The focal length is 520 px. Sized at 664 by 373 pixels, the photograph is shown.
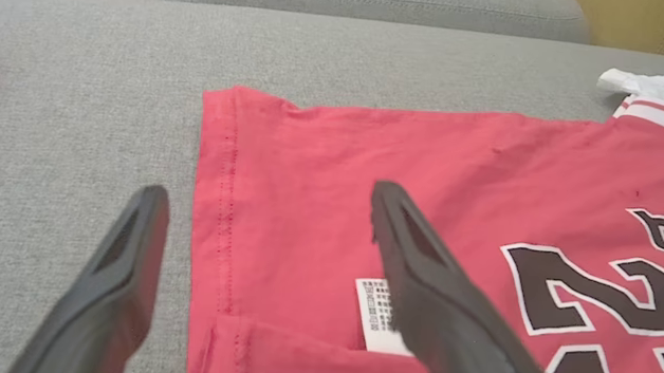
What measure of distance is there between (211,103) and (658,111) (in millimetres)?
282

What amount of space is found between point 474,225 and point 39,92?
0.811 ft

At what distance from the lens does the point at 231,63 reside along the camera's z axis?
0.335 metres

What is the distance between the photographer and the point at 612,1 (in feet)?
2.346

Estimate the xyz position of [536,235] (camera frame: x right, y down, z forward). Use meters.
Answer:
(0.098, 0.023, 0.264)

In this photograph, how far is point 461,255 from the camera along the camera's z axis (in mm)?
245

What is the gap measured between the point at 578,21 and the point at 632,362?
0.581 m

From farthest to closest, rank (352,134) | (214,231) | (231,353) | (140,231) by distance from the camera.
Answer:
1. (352,134)
2. (214,231)
3. (231,353)
4. (140,231)

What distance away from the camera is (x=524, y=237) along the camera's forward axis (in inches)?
10.30

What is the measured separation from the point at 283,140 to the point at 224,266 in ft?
0.275

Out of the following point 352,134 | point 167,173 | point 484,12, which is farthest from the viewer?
point 484,12

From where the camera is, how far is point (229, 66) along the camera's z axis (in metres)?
0.333

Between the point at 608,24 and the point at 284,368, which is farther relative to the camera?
the point at 608,24

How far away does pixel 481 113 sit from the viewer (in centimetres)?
32.9

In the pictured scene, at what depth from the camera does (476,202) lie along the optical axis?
0.900ft

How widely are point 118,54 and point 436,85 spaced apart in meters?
0.215

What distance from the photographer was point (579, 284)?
250 millimetres

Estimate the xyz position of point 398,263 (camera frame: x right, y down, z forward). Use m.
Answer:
(0.011, 0.013, 0.091)

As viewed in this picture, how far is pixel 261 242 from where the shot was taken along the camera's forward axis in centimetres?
22.2

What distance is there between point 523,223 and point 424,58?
0.566ft

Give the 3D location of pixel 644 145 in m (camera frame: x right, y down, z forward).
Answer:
(0.191, -0.026, 0.339)

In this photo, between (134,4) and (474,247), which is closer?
(474,247)

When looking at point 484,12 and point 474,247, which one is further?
point 484,12
